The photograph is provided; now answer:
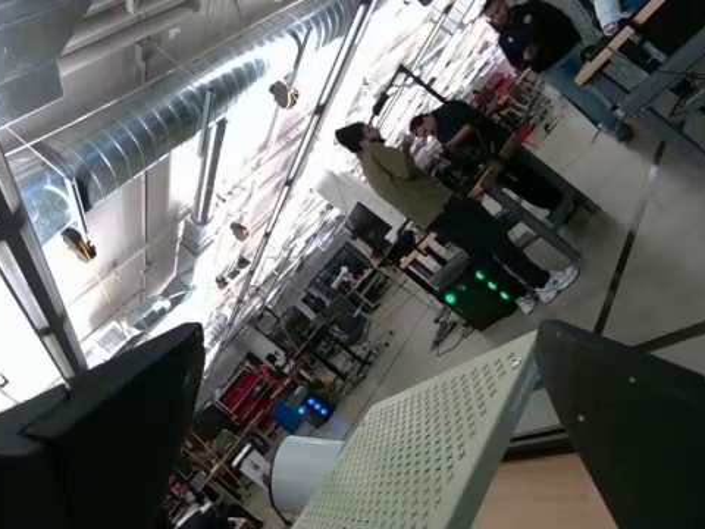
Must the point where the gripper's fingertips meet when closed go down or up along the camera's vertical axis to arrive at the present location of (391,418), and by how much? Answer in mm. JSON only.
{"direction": "down", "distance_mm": 136}

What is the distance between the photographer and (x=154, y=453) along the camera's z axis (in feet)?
0.270

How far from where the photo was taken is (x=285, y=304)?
5053 mm

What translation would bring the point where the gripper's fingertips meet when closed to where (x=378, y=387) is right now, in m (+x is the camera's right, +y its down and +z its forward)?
(0.221, 1.078, 4.177)

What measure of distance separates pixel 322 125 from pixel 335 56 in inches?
26.79

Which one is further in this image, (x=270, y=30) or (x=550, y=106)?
(x=550, y=106)

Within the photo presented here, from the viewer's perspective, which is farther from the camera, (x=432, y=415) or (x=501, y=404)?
(x=432, y=415)

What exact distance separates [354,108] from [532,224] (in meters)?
2.532

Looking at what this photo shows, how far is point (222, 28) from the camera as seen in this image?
3262 mm

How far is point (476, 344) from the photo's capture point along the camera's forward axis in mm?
3275

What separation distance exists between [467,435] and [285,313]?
15.821 feet

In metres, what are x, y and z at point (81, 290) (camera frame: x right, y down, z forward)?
(-2.238, 0.213, 3.828)

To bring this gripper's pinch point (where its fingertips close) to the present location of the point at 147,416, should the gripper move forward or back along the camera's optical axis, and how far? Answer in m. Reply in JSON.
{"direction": "back", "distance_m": 0.031}

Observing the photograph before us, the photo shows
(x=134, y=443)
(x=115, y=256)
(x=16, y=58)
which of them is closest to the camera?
(x=134, y=443)

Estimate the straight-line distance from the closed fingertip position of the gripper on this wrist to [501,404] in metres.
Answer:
0.211

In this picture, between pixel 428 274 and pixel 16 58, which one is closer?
pixel 16 58

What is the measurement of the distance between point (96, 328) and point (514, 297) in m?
3.767

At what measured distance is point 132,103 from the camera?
2661 mm

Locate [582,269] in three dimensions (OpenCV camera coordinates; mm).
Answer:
(1324, 30, 2802)

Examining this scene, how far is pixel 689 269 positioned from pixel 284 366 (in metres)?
3.770

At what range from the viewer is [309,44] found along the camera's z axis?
352.1 cm

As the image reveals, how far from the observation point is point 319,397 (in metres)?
4.826

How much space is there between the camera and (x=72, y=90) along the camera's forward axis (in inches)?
102.56

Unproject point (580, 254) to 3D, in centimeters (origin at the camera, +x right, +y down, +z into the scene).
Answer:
(138.8, -5.8, 295.6)

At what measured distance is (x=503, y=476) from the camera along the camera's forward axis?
0.536 meters

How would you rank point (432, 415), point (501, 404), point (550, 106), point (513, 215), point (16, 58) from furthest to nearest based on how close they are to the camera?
1. point (550, 106)
2. point (513, 215)
3. point (16, 58)
4. point (432, 415)
5. point (501, 404)

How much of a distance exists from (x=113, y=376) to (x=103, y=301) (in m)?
4.728
